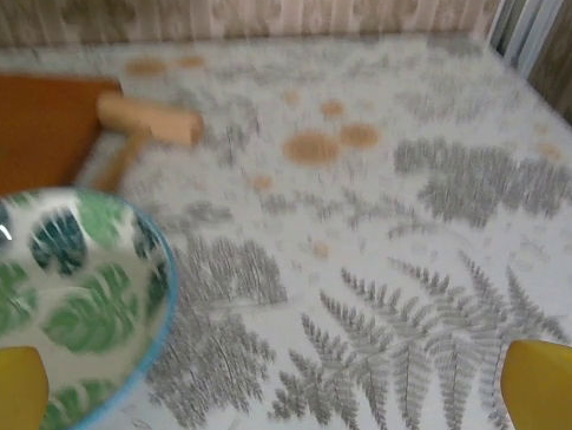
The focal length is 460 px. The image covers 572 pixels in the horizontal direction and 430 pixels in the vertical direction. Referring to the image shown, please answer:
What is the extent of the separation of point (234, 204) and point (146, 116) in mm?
93

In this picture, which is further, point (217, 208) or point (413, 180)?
point (413, 180)

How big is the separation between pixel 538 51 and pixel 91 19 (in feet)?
1.483

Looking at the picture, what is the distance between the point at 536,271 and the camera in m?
0.271

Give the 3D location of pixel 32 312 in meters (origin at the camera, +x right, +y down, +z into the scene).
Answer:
(-0.124, 0.048, 0.222)

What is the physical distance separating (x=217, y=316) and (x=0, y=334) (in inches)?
4.04

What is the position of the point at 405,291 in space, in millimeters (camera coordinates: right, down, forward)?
(65, 41, 257)

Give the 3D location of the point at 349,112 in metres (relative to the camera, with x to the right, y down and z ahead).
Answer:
(0.051, -0.083, 0.371)

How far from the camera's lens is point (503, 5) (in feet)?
1.555

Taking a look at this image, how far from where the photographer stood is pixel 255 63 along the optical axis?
41.9 cm

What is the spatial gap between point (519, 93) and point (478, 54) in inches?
2.81

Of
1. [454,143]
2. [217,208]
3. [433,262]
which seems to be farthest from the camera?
[454,143]

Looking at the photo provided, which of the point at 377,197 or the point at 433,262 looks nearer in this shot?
the point at 433,262

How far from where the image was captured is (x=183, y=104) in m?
0.367

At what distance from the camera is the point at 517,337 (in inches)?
9.49

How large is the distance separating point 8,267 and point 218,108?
201 millimetres

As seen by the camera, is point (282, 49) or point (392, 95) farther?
point (282, 49)

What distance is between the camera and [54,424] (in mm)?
185

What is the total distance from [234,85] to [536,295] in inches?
10.77

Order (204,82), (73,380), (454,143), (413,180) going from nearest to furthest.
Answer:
1. (73,380)
2. (413,180)
3. (454,143)
4. (204,82)

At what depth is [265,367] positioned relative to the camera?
222 mm

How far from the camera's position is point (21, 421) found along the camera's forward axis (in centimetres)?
8.6

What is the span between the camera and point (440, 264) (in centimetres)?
27.1
